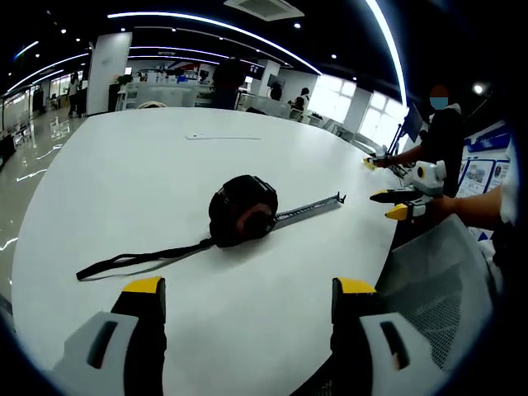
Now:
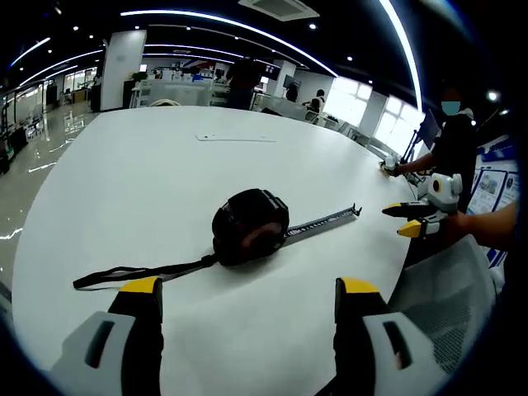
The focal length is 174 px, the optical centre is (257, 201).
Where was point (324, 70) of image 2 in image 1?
[308, 68]
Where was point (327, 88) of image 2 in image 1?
[311, 86]
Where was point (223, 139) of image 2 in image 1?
[212, 138]
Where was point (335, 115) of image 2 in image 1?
[319, 112]
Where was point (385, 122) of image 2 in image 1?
[370, 117]
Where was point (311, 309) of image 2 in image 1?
[304, 286]
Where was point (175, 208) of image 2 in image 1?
[171, 200]
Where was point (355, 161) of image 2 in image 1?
[340, 155]
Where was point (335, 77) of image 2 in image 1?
[319, 75]
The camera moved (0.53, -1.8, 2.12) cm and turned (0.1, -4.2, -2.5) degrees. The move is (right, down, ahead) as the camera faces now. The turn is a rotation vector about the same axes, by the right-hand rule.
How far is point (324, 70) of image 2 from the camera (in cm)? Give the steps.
Same point in image 1: (308, 68)
Lens distortion: too large to triangulate
Depth ≈ 474.9 cm
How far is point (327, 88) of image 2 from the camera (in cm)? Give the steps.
Same point in image 1: (311, 86)
Lens distortion: too large to triangulate
Depth ≈ 513.6 cm
